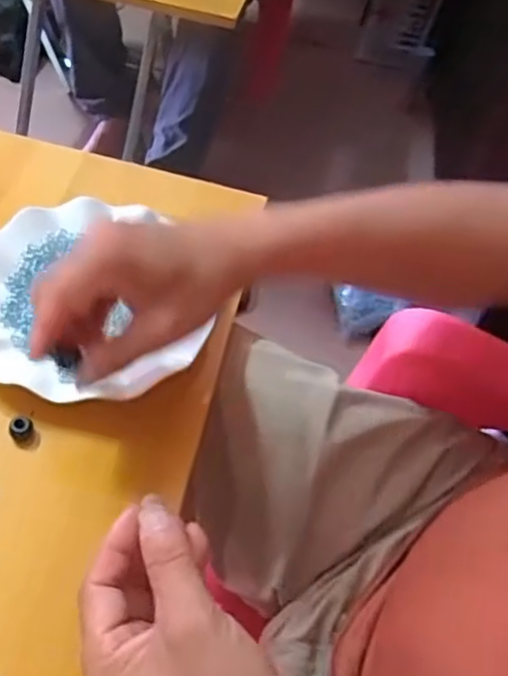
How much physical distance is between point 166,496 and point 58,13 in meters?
1.130

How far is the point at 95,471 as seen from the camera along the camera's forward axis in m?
0.422

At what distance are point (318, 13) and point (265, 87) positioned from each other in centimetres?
58.6

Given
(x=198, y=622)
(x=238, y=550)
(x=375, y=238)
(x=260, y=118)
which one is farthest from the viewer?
(x=260, y=118)

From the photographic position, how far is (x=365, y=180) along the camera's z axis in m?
1.685

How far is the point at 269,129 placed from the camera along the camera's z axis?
5.182 ft

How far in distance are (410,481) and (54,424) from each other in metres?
0.263

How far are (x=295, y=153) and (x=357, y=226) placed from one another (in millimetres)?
1285

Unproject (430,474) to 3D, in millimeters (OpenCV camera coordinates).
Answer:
(123, 97, 501)

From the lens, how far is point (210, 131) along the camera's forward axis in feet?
5.105

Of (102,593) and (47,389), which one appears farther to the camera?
(47,389)

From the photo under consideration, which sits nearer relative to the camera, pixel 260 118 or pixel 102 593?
pixel 102 593

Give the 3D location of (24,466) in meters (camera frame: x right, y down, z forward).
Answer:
(-0.149, 0.082, 0.403)

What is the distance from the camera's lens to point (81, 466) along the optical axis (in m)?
0.419

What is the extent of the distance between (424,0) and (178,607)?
184.7 centimetres

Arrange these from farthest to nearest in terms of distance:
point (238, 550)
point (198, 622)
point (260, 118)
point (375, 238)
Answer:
point (260, 118), point (238, 550), point (375, 238), point (198, 622)

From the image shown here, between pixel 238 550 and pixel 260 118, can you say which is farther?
pixel 260 118

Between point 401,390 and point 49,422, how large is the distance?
28.6cm

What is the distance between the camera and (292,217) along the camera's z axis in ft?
1.272

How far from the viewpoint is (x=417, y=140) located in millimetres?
1628

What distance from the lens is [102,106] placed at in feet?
4.226

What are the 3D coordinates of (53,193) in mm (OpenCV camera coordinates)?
(-192, -138, 587)

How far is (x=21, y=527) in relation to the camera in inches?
15.43
